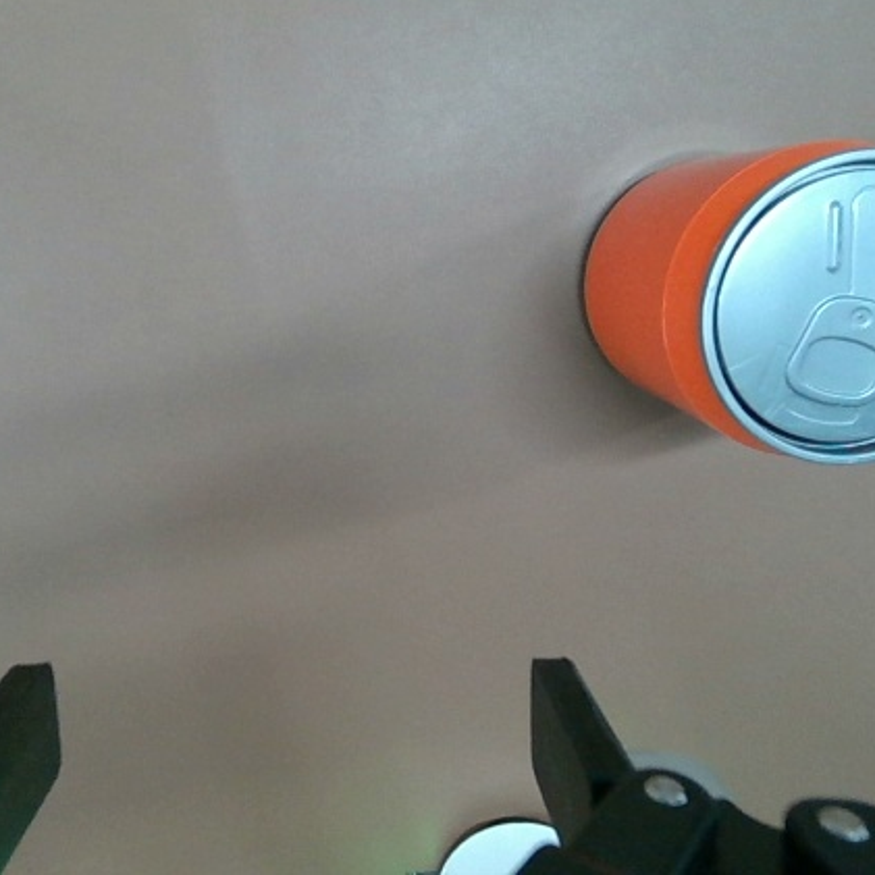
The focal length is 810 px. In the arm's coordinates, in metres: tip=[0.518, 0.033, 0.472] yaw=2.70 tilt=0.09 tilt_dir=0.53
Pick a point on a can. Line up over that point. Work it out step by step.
Can: pixel (803, 294)
Going straight down, the gripper lands at: (358, 341)
Error right in the image ≈ 0.236 m
Error up in the image ≈ 0.052 m
Image right, in the arm's axes = (cos(yaw), sin(yaw)) = (cos(2.70), sin(2.70)) = (-0.904, 0.427)
Image up, in the arm's axes = (-sin(yaw), cos(yaw)) = (-0.427, -0.904)
Move = error right · image right + error up · image up = 0.236 · (-0.904, 0.427) + 0.052 · (-0.427, -0.904) = (-0.236, 0.054) m
Goal = tip + move = (0.518, 0.033) + (-0.236, 0.054) = (0.282, 0.087) m
Length of the move = √((-0.236)² + 0.054²) = 0.242 m
Lined up to begin with (within 0.02 m)? 0.242 ≥ 0.02, so no
